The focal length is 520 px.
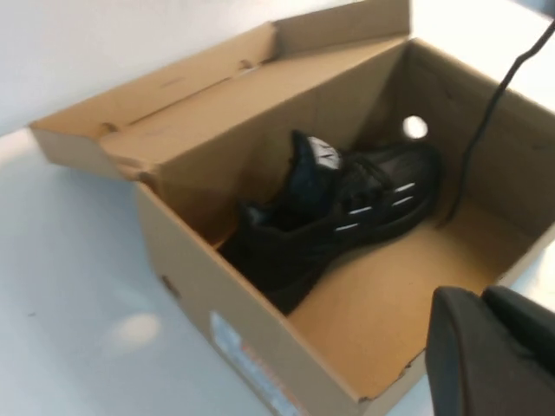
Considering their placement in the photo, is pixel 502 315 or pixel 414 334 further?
pixel 414 334

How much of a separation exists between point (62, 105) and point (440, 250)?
45.9 cm

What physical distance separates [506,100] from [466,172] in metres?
0.094

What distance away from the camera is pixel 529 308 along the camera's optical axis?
10.0cm

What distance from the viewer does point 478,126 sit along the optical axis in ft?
1.676

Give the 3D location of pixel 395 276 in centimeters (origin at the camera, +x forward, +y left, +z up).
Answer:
(48.3, -11.2, -5.2)

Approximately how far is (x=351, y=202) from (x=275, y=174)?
0.289 ft

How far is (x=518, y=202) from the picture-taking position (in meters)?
0.516

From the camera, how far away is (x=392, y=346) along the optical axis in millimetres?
436

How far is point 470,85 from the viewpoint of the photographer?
496mm

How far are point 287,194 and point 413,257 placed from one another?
0.473 feet

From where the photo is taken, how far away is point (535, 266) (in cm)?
51.0

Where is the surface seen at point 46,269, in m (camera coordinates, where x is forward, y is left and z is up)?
(0.471, 0.202, -0.044)

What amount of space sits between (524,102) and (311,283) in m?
0.244

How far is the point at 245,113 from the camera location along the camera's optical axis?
17.19 inches

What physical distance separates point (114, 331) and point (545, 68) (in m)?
0.673

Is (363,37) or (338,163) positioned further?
(363,37)

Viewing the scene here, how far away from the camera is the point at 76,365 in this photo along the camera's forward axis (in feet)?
1.362

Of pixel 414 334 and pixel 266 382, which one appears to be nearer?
pixel 266 382

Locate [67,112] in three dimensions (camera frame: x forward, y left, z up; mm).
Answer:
(559, 218, 114)

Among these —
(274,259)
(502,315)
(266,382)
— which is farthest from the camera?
(274,259)

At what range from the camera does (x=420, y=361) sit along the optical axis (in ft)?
1.025

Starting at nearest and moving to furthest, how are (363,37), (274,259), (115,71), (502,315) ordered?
(502,315), (274,259), (363,37), (115,71)
